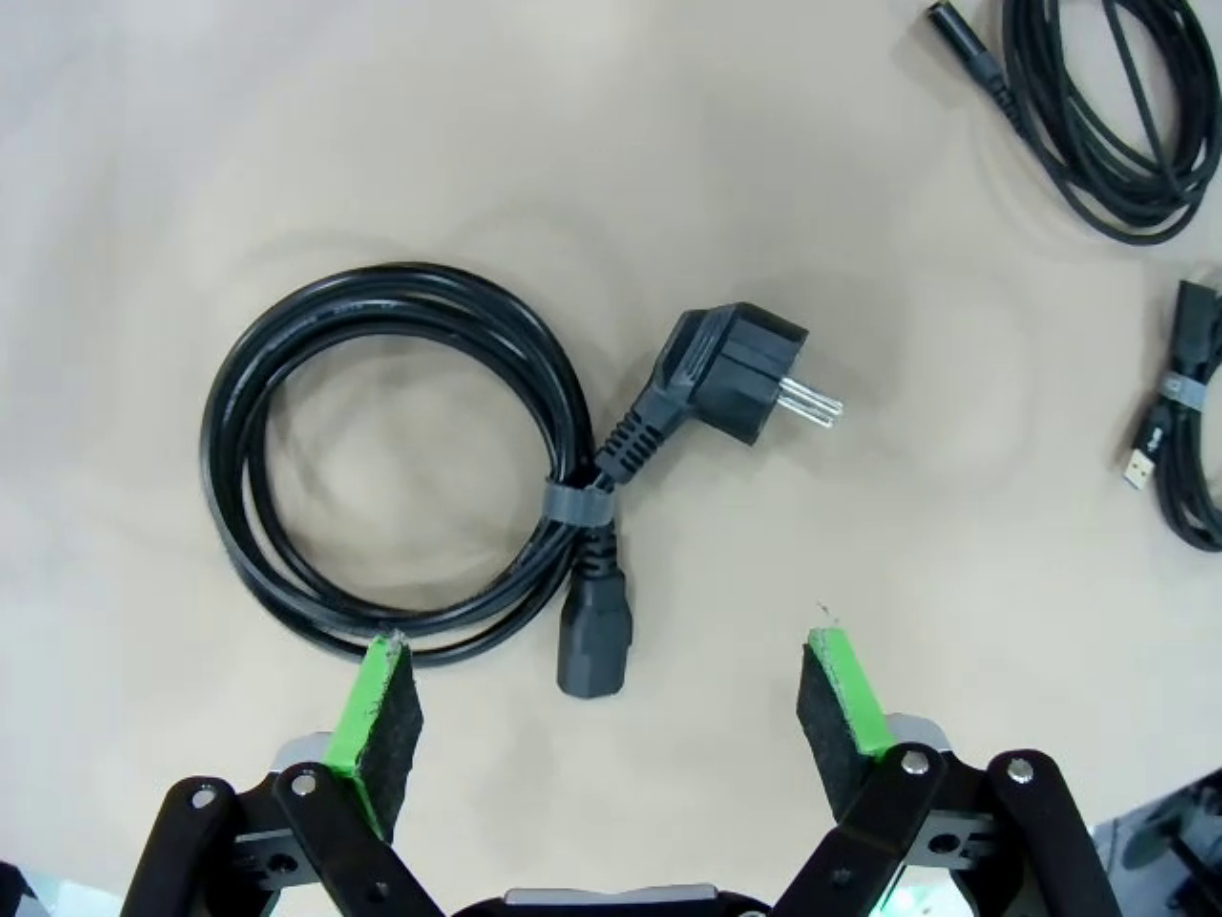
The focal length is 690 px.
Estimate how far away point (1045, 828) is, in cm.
7.7
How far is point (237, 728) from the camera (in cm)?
23.8
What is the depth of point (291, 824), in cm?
8.5
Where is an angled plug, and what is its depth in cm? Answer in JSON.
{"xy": [747, 373], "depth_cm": 18.2}
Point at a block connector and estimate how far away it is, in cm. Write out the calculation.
Pixel: (589, 648)
Endpoints: (564, 608), (631, 612)
Span in the image = √((631 - 564)² + (612 - 608)²) = 67 px
Actual span ≈ 2.1 cm
Depth = focal length · actual span / span in the image = 690 · 2.1 / 67 = 21.6 cm
